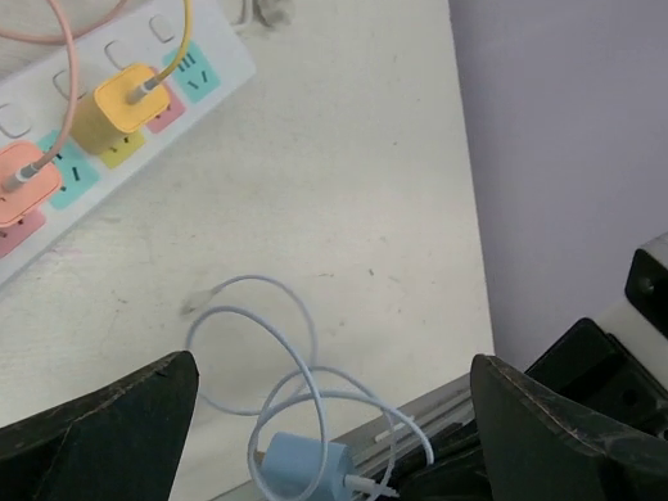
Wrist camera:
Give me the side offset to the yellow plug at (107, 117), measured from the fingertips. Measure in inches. I'd say 5 in left.
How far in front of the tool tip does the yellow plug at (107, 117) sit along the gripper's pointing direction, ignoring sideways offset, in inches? Roughly 6 in.
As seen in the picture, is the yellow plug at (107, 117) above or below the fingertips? In the picture, the yellow plug at (107, 117) is above the fingertips.
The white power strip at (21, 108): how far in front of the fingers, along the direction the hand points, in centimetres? The white power strip at (21, 108): 17 cm.
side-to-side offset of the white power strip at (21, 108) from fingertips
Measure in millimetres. From here, 173 mm left.
